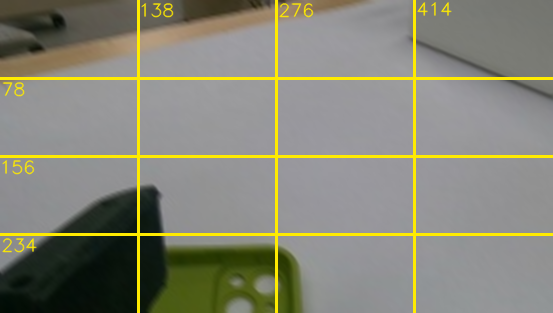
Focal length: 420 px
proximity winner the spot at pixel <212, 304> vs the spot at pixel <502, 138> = spot at pixel <212, 304>
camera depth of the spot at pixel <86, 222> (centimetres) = 7
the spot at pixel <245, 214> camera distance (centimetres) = 24
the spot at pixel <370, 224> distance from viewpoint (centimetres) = 24
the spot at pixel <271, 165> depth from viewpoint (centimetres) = 28
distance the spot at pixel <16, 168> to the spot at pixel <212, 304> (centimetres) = 16
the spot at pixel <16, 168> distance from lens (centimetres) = 27
